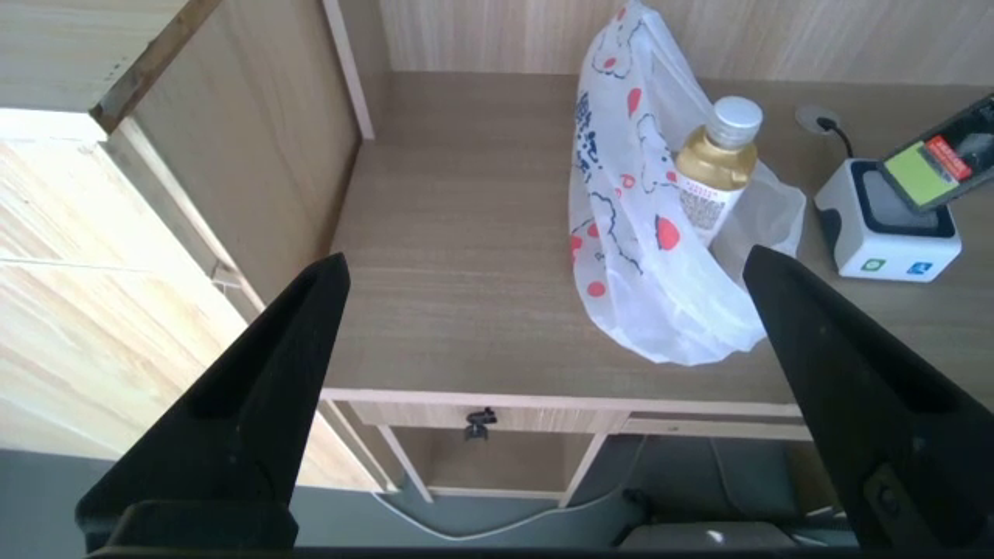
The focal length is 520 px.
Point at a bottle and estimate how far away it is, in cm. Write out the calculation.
Position in the image: (719, 156)
Opposite edges: (685, 146), (747, 184)
Apparent span = √((747 − 685)² + (184 − 146)²) = 73 px
True span ≈ 6.0 cm
Distance from the camera = focal length × true span ÷ apparent span = 520 × 6.0 ÷ 73 = 42.7 cm
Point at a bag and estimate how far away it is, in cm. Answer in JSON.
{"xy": [668, 303], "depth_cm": 44.7}
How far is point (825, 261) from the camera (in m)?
0.549
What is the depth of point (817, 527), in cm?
105.9
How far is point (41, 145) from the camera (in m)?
0.299
